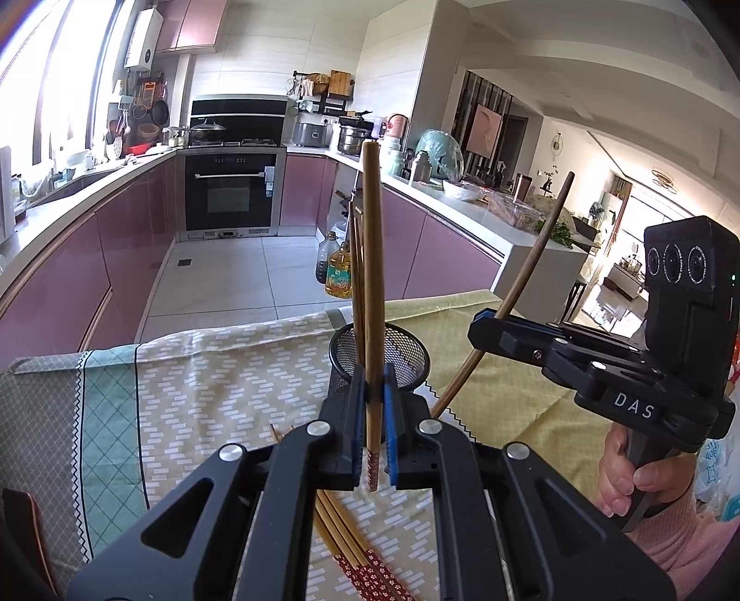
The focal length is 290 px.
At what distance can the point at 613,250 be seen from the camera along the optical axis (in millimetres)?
4204

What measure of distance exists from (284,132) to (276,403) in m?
2.618

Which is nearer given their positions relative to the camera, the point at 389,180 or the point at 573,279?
the point at 573,279

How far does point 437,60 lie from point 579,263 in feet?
4.932

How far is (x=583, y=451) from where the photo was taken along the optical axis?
266 mm

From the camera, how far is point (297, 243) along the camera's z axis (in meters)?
2.291

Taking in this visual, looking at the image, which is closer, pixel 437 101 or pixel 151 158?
pixel 151 158

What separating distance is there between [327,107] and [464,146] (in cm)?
178.2

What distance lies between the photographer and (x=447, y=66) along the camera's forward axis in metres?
1.359

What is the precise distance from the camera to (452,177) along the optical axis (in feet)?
5.121

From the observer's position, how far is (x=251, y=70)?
5.796 feet

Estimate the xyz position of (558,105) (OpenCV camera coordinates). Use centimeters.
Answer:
(269.9, -280.9, 271.4)

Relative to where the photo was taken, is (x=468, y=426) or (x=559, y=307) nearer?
(x=468, y=426)

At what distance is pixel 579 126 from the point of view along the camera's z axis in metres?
2.862

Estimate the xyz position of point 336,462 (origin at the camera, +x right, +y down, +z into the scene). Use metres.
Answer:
(-0.010, 0.045, 0.069)

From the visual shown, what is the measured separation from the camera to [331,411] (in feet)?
0.295

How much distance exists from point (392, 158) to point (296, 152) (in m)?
0.975

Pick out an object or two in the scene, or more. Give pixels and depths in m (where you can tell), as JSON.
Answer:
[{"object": "black mesh holder", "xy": [393, 352]}, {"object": "light wooden chopstick", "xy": [371, 278], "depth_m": 0.098}, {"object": "patterned cloth", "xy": [208, 384], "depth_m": 0.264}, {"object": "oven", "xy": [231, 194], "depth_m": 1.959}]
